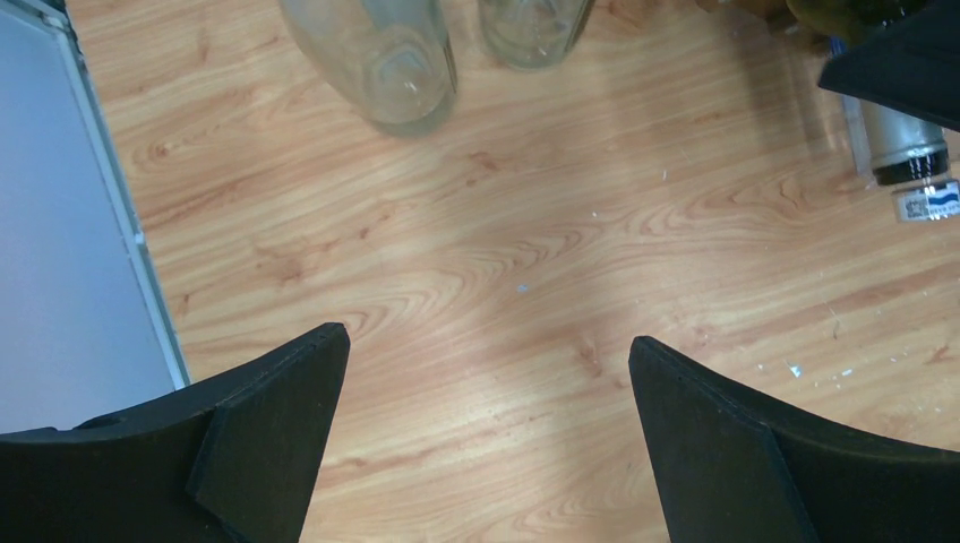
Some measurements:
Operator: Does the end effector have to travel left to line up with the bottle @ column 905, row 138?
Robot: No.
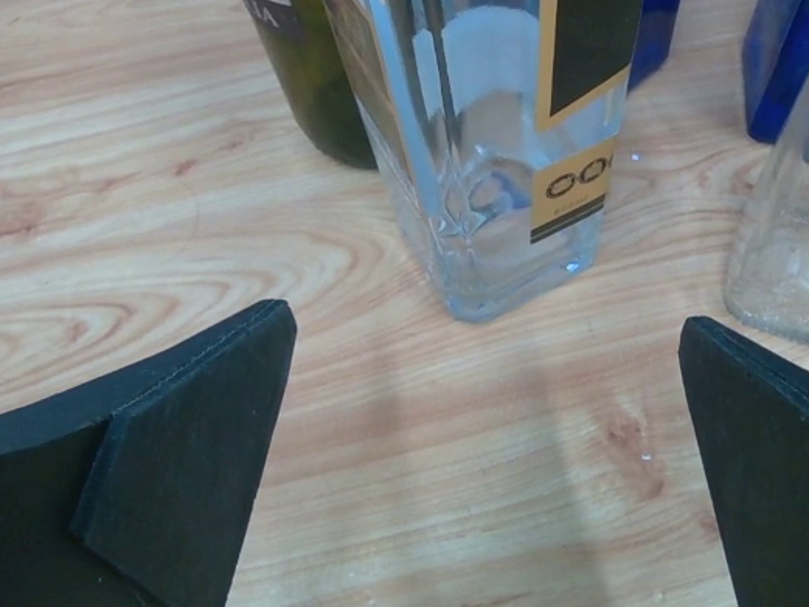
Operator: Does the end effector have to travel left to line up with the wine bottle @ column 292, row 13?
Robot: Yes.
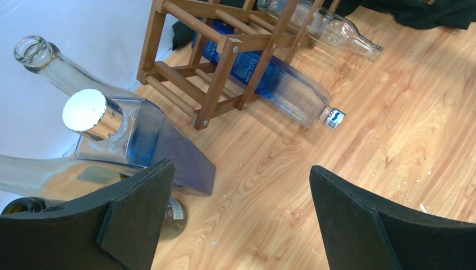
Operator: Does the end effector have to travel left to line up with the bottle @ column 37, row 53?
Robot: Yes.
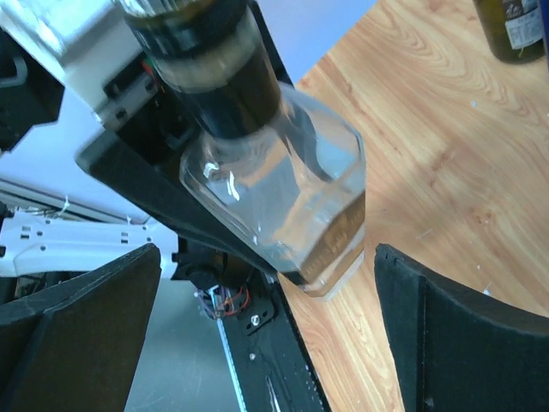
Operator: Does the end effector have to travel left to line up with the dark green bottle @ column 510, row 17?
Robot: No.
